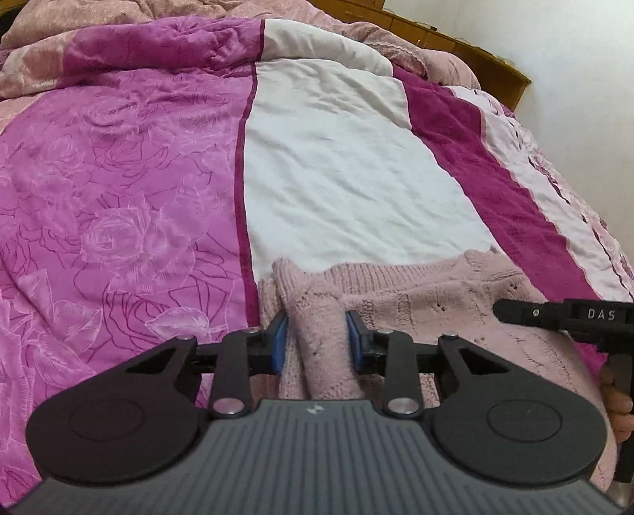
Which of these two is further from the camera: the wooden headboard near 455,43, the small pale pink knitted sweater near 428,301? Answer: wooden headboard
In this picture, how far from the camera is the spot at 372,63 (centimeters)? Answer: 52.1
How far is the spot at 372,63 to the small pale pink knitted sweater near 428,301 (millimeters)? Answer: 544
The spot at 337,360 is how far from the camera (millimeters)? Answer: 113
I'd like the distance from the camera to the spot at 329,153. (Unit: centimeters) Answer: 32.6
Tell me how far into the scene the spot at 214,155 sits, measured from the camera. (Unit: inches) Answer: 11.1
